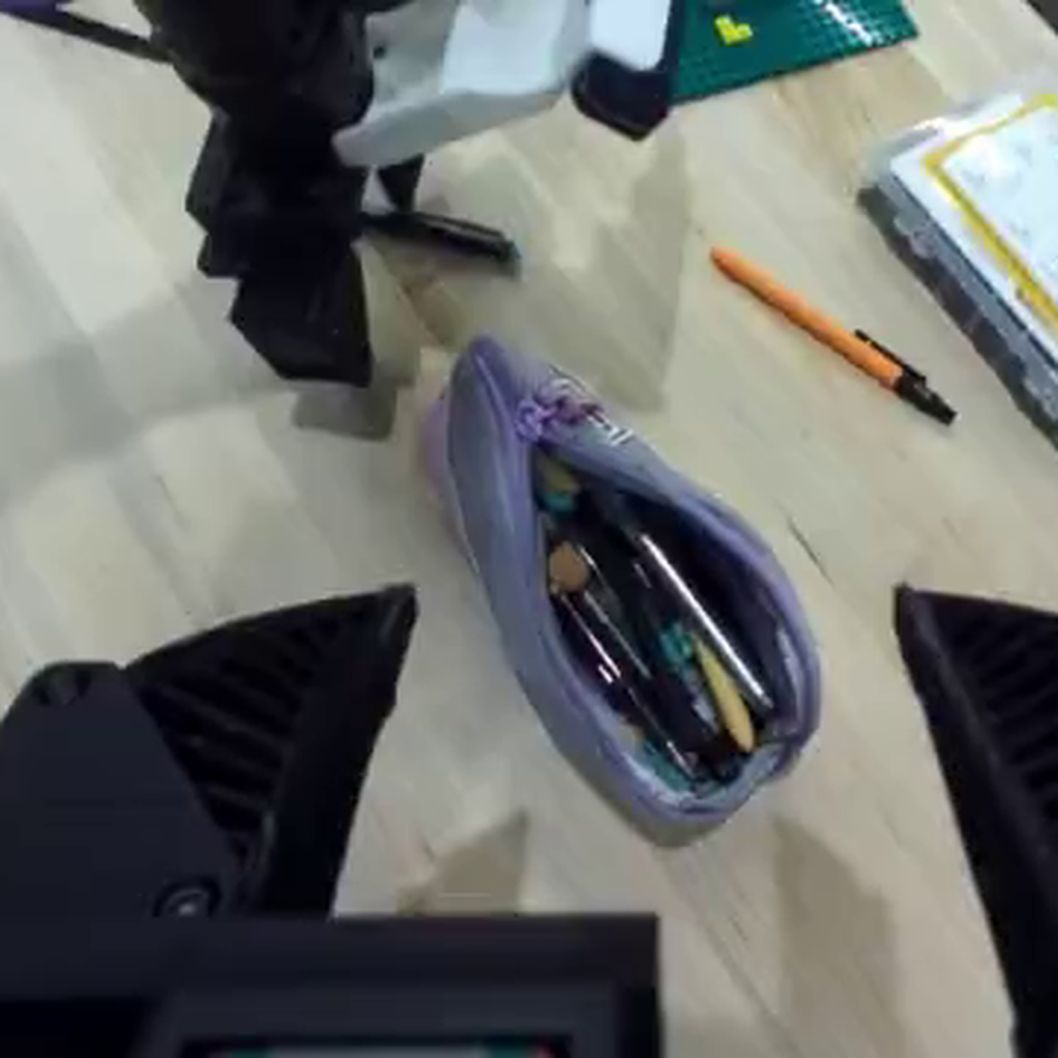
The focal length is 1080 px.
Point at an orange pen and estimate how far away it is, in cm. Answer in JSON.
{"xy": [850, 342], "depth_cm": 52.7}
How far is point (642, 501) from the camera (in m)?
0.43
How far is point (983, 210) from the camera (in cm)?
52.9
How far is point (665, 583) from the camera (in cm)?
43.9
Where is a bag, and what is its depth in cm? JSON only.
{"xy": [509, 407], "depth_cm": 40.5}
